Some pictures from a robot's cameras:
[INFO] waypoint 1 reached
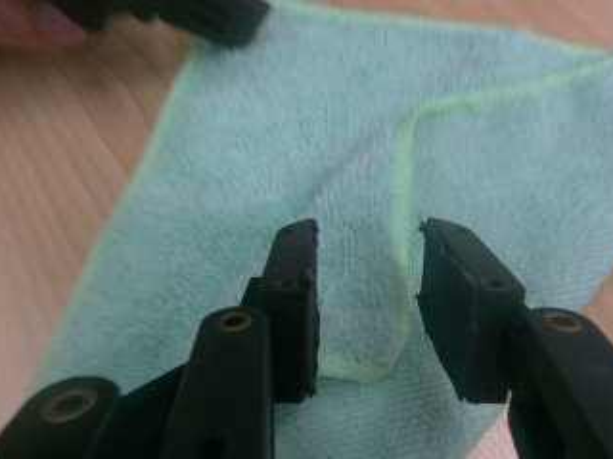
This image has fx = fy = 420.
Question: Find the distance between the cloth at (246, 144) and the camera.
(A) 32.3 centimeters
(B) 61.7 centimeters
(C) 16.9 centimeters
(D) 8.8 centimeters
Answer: C

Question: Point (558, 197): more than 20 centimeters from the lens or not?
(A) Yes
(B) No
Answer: B

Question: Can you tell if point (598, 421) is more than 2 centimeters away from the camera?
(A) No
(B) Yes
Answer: B

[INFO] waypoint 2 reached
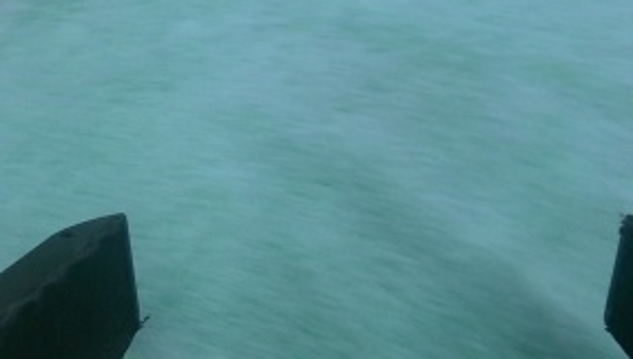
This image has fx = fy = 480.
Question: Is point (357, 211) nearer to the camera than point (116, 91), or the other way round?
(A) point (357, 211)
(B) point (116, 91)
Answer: A

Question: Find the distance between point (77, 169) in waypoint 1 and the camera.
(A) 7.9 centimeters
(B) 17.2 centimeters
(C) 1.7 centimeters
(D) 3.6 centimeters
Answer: B

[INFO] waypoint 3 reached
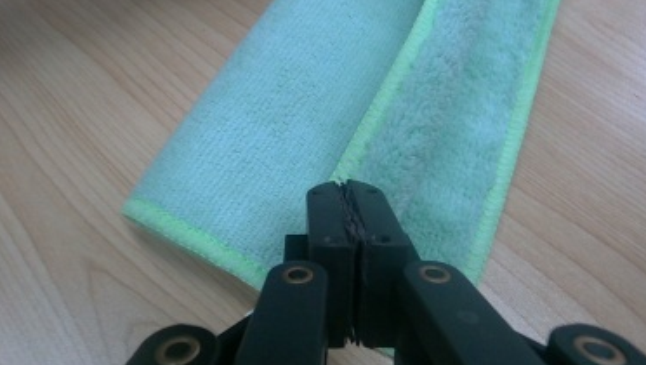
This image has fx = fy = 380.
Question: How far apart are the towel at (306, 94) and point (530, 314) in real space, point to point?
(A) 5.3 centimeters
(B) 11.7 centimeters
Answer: B

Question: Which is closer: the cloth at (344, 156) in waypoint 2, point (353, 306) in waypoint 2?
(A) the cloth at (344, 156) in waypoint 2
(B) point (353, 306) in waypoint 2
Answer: B

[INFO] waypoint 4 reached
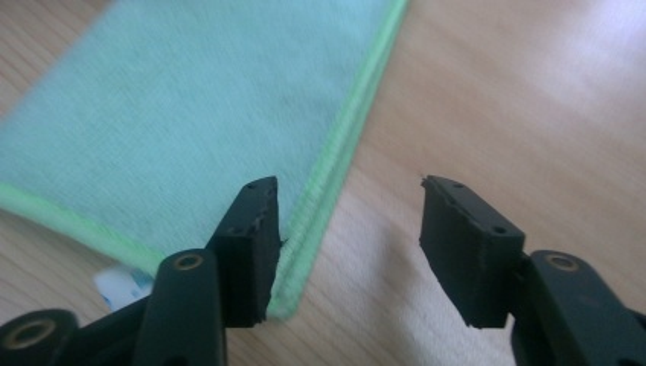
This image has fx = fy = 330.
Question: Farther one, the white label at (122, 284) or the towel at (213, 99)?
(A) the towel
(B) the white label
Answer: A

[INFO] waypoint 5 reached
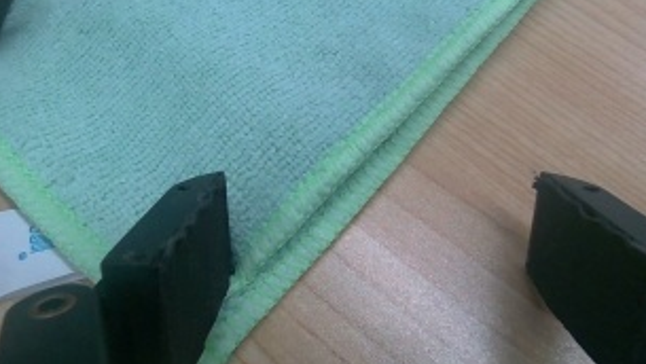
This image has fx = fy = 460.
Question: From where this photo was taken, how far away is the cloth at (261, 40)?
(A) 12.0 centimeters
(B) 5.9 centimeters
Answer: A

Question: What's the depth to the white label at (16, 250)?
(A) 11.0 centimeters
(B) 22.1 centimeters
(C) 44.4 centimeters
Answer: A

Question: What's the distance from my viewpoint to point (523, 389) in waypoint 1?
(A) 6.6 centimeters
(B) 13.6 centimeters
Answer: A

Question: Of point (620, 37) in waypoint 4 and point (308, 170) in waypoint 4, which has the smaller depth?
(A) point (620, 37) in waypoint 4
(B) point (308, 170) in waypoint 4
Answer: B

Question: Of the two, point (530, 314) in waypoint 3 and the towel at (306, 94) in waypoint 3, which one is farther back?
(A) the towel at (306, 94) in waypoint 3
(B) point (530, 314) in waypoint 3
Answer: A

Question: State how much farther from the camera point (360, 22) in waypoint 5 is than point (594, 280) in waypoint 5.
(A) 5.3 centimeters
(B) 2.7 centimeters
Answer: A

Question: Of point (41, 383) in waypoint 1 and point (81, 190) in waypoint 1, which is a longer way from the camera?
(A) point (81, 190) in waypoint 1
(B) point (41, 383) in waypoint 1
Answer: A

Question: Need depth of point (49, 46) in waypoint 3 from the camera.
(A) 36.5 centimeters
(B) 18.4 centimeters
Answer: B

